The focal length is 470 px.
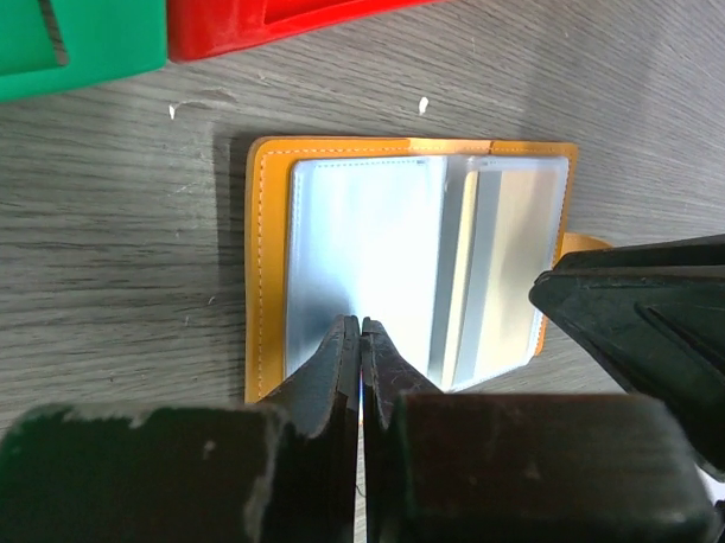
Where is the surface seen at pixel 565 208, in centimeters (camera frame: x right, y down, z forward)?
(9.2, -2.9, 21.0)

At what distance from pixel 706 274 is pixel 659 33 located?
157 millimetres

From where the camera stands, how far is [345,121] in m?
0.138

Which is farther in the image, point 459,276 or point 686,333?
point 459,276

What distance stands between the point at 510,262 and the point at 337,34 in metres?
0.111

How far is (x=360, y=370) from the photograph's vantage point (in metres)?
0.102

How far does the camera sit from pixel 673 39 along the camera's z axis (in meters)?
0.237

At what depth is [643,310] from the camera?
0.148 m

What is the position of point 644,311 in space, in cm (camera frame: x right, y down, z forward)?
(9.1, 1.3, 14.7)

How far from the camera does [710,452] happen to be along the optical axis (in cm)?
14.0

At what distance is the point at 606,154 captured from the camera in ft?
0.757

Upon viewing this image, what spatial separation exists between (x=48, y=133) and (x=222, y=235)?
44 millimetres

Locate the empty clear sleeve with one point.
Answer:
(356,247)

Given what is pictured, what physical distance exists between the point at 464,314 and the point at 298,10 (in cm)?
12.9

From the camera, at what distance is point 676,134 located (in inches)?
10.65

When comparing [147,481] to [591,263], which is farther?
[591,263]

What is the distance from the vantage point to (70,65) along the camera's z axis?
0.069m

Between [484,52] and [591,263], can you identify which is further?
[591,263]
